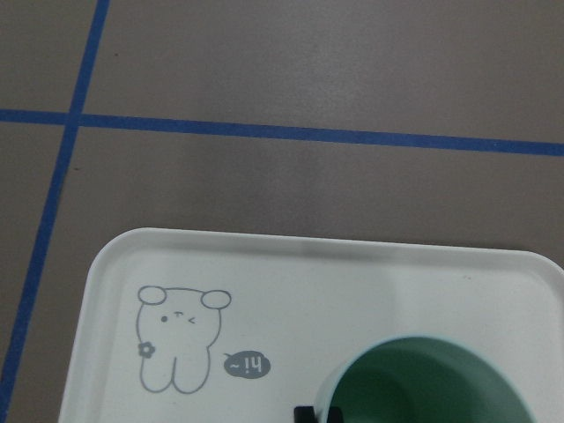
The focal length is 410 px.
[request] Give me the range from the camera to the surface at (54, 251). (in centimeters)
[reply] 27.2
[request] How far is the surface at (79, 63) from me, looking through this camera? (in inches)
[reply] 12.3
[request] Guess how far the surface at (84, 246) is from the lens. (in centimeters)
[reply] 27.4
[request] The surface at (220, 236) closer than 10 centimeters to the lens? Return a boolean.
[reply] False
